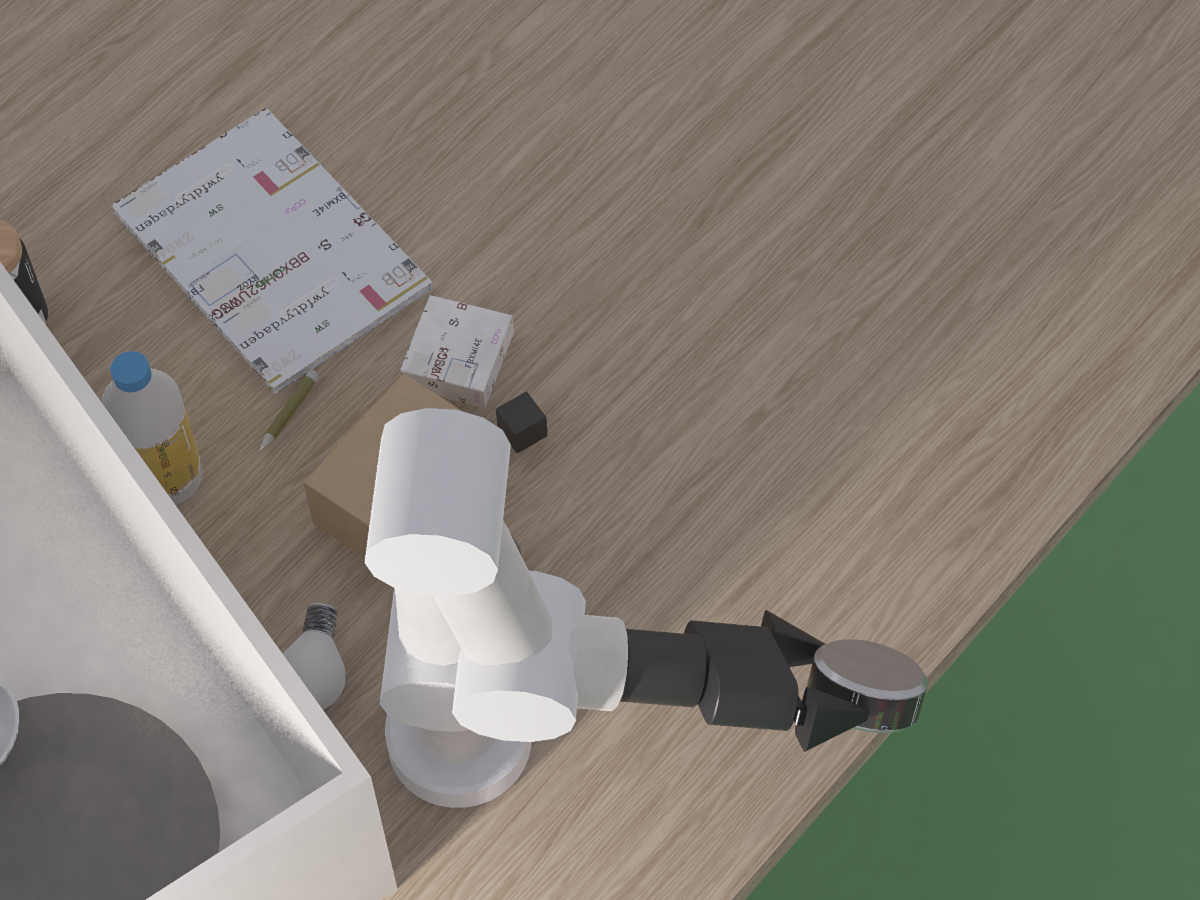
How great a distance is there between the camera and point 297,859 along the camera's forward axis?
176.8cm

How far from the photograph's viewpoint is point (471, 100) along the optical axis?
90.95 inches

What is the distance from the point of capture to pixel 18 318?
76.20 inches

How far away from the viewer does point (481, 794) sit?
1.944 m

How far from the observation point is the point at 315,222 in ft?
7.321

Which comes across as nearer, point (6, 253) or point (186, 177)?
point (6, 253)

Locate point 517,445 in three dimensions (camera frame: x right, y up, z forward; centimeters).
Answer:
(-6.9, 0.4, 211.1)

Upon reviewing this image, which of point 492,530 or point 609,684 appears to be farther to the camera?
point 609,684

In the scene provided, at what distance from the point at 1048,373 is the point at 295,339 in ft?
2.115

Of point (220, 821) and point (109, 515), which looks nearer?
point (220, 821)

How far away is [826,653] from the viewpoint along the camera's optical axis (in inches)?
72.61

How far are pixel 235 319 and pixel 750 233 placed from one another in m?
0.457

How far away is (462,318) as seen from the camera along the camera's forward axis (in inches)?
84.91

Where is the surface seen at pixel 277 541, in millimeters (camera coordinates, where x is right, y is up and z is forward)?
(-266, -75, 2083)

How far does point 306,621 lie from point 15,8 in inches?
28.83

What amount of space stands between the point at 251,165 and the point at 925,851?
117.5cm

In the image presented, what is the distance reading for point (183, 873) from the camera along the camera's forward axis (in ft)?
6.306

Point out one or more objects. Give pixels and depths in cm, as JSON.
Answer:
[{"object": "bulb", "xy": [318, 655], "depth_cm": 197.0}, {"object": "can", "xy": [871, 682], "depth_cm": 181.5}]
